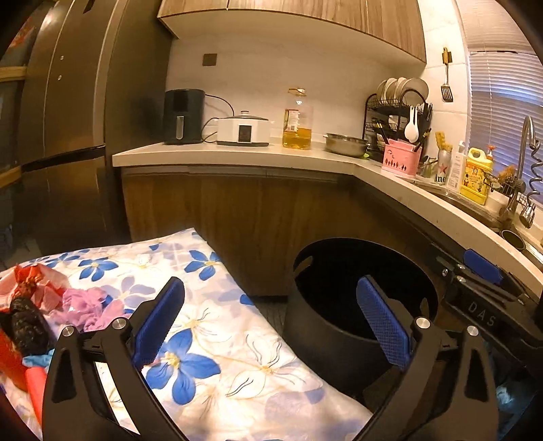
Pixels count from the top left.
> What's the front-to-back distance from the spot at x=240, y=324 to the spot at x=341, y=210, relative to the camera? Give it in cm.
The spot at x=341, y=210 is more remote from the camera than the spot at x=240, y=324 by 60.2 cm.
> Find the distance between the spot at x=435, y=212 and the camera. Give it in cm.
The depth of the spot at x=435, y=212 is 35.7 cm.
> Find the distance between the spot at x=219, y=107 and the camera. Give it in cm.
From the lens, the spot at x=219, y=107 is about 112.0 cm away.
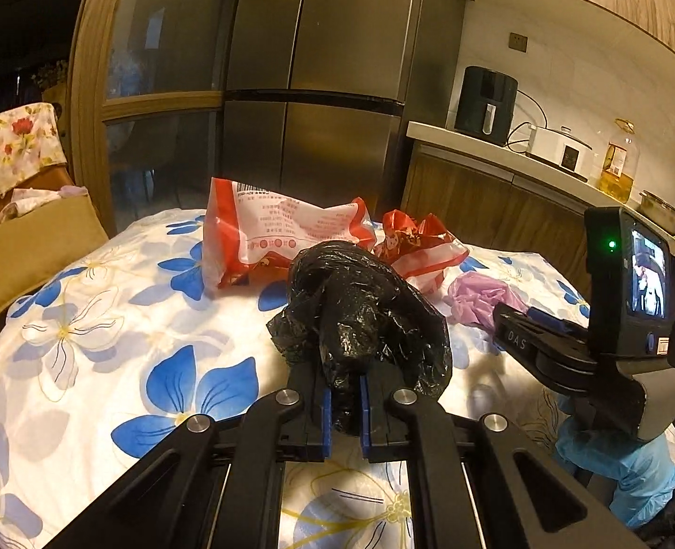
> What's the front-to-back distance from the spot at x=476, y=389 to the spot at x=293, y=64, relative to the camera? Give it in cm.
The spot at x=293, y=64 is more remote from the camera than the spot at x=476, y=389 by 55.4 cm.
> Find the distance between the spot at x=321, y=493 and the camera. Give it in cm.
The depth of the spot at x=321, y=493 is 11.7 cm.
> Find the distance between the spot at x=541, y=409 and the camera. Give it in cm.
From the lens, the spot at x=541, y=409 is about 17.0 cm away.
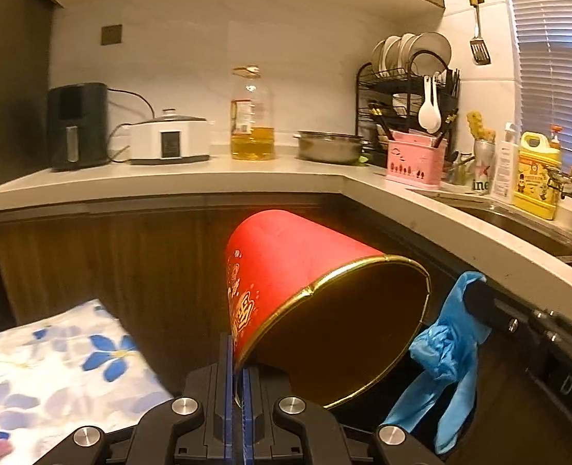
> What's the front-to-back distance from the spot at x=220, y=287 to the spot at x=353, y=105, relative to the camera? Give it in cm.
The spot at x=353, y=105 is more remote from the camera than the spot at x=220, y=287 by 53.7 cm.
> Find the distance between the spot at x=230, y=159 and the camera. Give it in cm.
The depth of the spot at x=230, y=159 is 105.8 cm.
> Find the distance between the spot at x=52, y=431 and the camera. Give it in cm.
From the lens, the spot at x=52, y=431 is about 19.7 cm away.
